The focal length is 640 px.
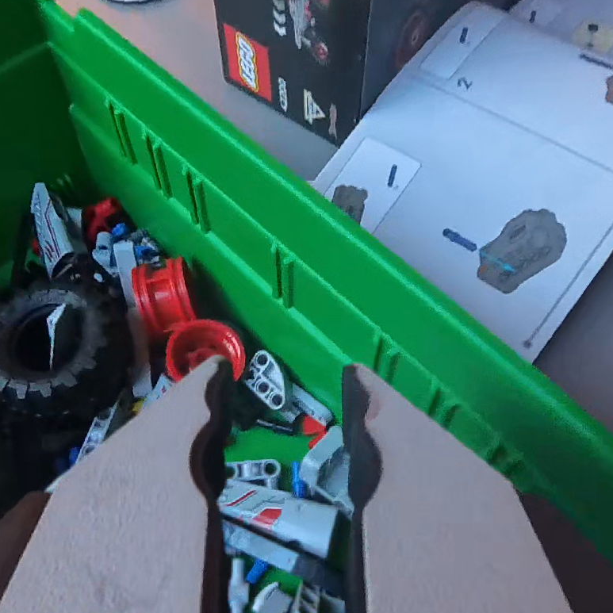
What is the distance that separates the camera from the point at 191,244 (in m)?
0.265

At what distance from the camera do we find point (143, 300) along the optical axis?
0.823 feet

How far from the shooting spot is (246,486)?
0.231 metres

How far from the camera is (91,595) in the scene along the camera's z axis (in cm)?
7.2

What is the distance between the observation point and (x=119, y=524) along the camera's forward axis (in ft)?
0.272

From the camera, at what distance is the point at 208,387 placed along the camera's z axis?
11.9cm
